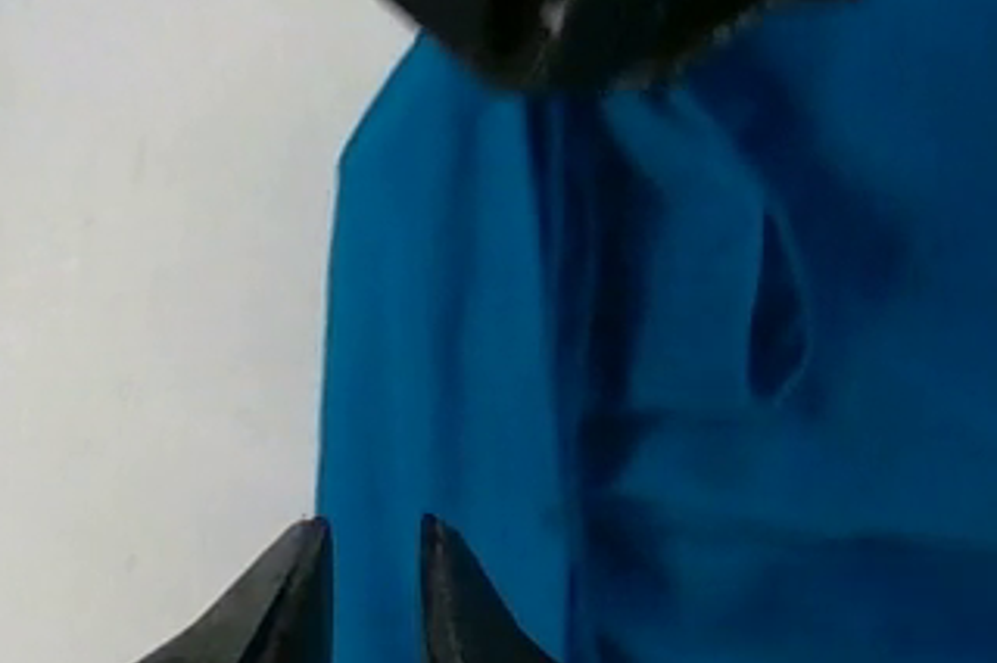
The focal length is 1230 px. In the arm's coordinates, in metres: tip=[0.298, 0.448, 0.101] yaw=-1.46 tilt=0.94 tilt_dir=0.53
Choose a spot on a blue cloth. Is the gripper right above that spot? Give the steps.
Blue cloth: pixel (892, 384)
Going straight down, the gripper lands at: (596, 497)
Gap right in the picture ≈ 0.048 m
Gap up in the picture ≈ 0.020 m
Picture right, in the arm's axes = (cos(yaw), sin(yaw)) = (cos(-1.46), sin(-1.46)) = (0.111, -0.994)
Picture up, in the arm's axes = (-sin(yaw), cos(yaw)) = (0.994, 0.111)
Move = gap right × picture right + gap up × picture up = 0.048 × (0.111, -0.994) + 0.020 × (0.994, 0.111) = (0.025, -0.045) m
Goal = tip + move = (0.298, 0.448) + (0.025, -0.045) = (0.323, 0.403) m
Distance to move = √(0.025² + (-0.045)²) = 0.051 m
Lined up (within 0.02 m)? 0.051 ≥ 0.02, so no
